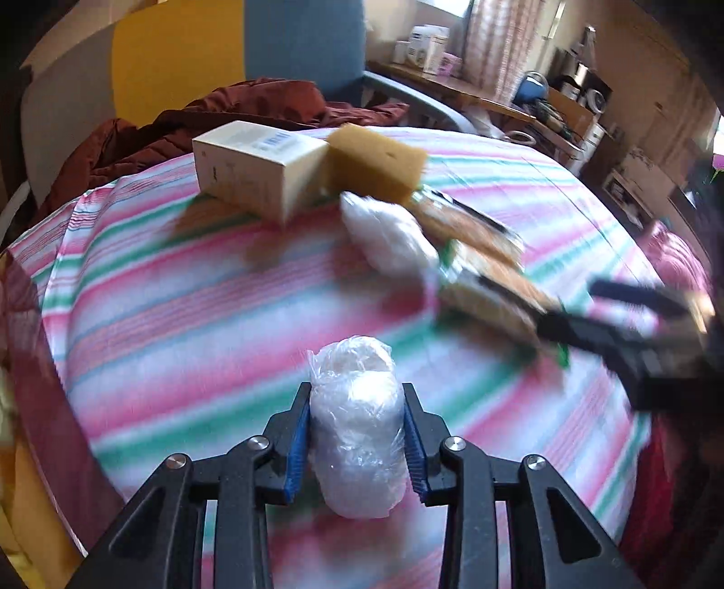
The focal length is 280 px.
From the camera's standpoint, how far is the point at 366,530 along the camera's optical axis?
96mm

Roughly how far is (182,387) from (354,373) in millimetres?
88

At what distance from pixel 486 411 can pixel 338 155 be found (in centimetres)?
19.1

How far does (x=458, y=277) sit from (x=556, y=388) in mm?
103

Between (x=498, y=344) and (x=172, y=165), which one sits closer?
(x=498, y=344)

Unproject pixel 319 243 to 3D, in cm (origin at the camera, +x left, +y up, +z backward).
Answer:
(2.4, 4.9, -18.2)

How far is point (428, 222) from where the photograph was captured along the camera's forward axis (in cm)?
19.5

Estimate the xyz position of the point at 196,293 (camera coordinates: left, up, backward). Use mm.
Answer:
(94, 13, -146)

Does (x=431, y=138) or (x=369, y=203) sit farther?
(x=431, y=138)

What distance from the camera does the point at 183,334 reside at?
131 mm

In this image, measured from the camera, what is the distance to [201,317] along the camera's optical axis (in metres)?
0.138

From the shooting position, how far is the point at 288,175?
0.504 ft

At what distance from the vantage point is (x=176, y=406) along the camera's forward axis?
111 millimetres

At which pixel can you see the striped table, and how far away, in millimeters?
[181,317], 136 millimeters

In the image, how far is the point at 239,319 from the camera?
142 mm

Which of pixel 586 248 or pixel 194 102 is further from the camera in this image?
pixel 194 102

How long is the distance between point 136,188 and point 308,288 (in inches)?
8.94

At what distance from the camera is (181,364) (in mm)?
122
